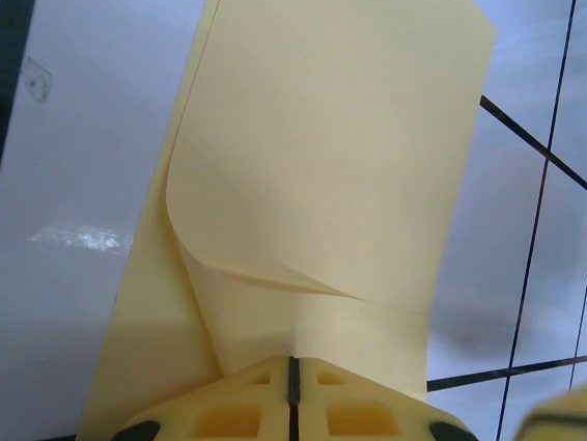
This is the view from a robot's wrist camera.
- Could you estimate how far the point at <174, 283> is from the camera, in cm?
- 7.5 cm
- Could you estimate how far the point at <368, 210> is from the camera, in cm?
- 10.8 cm
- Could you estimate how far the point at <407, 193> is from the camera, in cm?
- 11.9 cm
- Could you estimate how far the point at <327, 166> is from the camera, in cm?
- 9.8 cm
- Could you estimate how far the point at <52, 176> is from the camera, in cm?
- 6.1 cm
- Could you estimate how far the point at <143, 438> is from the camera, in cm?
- 6.0 cm
